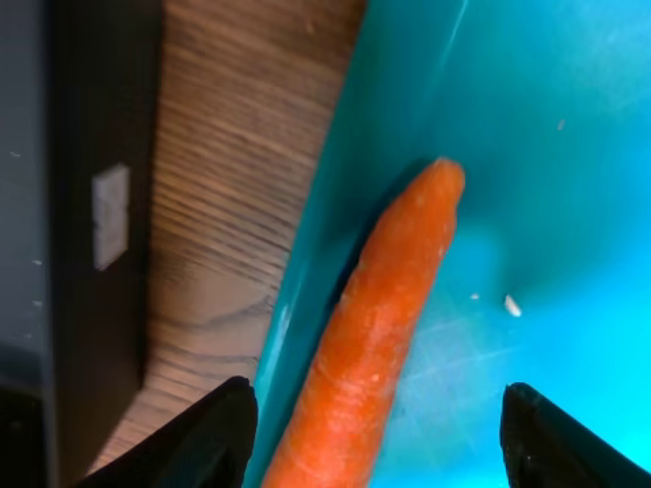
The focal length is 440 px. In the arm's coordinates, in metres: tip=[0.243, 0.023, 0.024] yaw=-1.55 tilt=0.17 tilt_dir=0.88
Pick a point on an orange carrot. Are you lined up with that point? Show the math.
Orange carrot: pixel (328, 446)
Where the gripper would land: (380, 375)
Gap right in the picture ≈ -0.012 m
Gap up in the picture ≈ -0.021 m
Picture right, in the arm's axes = (cos(yaw), sin(yaw)) = (cos(-1.55), sin(-1.55)) = (0.021, -1.000)
Picture up, in the arm's axes = (-sin(yaw), cos(yaw)) = (1.000, 0.021)
Move = gap right × picture right + gap up × picture up = -0.012 × (0.021, -1.000) + (-0.021) × (1.000, 0.021) = (-0.021, 0.012) m
New position = tip + move = (0.243, 0.023) + (-0.021, 0.012) = (0.222, 0.035) m
Distance to move = √((-0.021)² + 0.012²) = 0.024 m
Lined up (within 0.02 m)? 0.024 ≥ 0.02, so no
